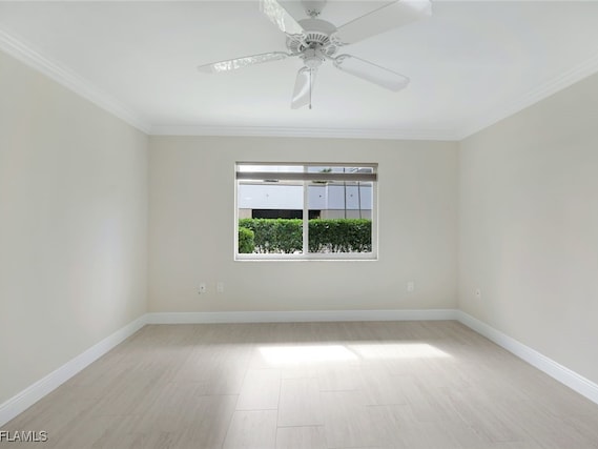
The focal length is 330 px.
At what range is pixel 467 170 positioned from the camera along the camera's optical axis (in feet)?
12.8

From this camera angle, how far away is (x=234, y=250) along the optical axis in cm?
408

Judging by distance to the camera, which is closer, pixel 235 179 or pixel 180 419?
pixel 180 419

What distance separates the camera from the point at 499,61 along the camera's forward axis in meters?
2.28

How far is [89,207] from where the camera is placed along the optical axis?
115 inches

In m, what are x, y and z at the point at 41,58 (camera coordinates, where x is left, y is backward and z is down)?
(1.74, -2.31, -1.13)

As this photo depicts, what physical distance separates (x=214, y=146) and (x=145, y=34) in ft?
6.70

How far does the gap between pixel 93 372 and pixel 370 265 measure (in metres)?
2.98

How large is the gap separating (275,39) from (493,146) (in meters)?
2.56

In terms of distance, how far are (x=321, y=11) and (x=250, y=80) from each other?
103cm

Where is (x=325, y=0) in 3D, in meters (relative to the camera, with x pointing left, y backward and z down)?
(-0.13, -1.67, -1.13)

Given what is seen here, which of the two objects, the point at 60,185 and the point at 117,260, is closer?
the point at 60,185

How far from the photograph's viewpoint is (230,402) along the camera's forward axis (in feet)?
7.55

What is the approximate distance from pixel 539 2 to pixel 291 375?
2880 mm

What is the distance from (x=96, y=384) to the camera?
2.59 metres

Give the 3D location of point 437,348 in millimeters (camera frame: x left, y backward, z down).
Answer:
(-1362, -3199, 1215)

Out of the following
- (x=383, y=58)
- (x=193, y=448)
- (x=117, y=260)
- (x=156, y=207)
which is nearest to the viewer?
(x=193, y=448)

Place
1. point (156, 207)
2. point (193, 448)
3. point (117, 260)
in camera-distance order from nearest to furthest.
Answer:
point (193, 448), point (117, 260), point (156, 207)

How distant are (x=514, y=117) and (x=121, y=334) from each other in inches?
174

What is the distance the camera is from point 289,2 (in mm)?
1713

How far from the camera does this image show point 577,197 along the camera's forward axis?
2.35m

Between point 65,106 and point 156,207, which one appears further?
point 156,207

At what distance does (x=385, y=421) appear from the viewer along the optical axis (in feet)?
6.74
